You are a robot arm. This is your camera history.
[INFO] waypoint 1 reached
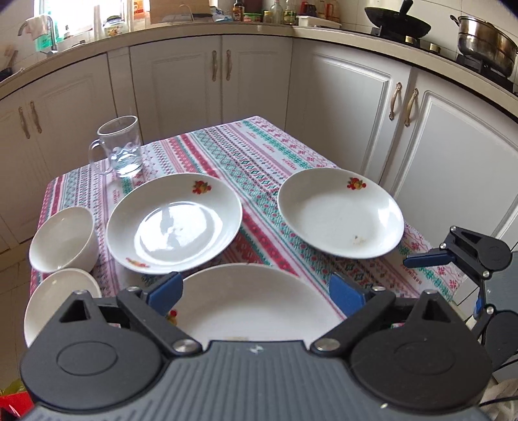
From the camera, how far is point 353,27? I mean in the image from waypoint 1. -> about 1.035 m
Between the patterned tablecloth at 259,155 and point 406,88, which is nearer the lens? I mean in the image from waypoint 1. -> the patterned tablecloth at 259,155
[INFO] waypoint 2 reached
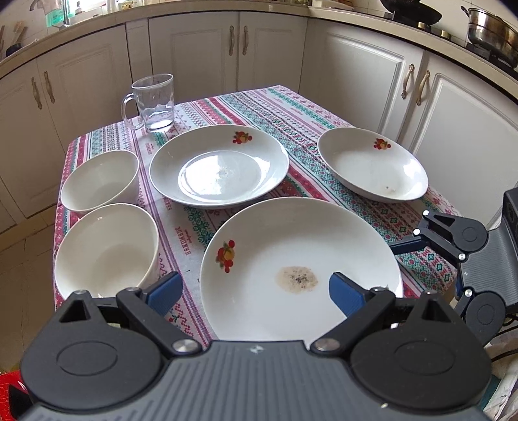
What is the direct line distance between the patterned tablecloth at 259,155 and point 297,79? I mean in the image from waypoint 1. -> about 0.832 m
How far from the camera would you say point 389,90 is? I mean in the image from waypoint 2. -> about 0.725 m
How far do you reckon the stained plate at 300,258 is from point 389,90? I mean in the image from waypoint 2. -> about 0.856 m
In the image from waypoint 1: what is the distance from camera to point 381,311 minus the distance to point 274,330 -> about -0.139 m
